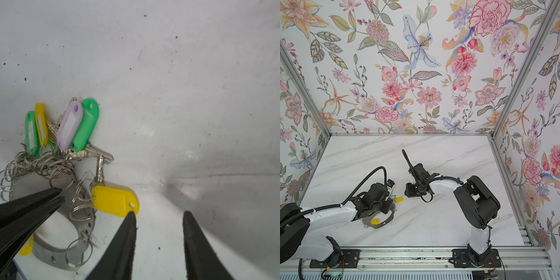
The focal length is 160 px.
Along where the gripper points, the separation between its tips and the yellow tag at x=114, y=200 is 3.2 cm.
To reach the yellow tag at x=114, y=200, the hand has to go left.
